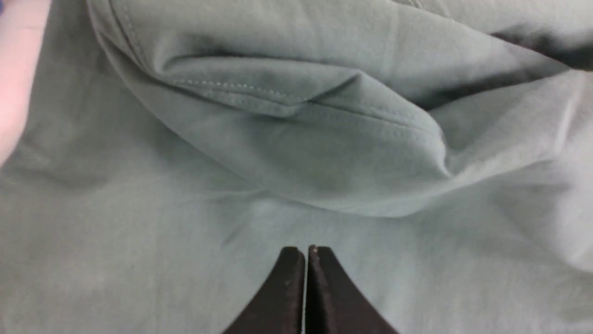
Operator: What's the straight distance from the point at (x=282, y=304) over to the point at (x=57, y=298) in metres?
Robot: 0.141 meters
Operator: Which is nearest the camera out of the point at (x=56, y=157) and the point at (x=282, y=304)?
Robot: the point at (x=282, y=304)
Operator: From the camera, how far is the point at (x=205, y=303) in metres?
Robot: 0.192 meters
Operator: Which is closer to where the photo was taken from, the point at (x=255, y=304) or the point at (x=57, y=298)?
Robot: the point at (x=255, y=304)
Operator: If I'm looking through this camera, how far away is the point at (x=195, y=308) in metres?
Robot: 0.192 meters
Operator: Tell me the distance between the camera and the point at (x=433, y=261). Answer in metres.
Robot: 0.218 meters
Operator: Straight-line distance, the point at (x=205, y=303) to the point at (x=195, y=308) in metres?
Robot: 0.005 meters
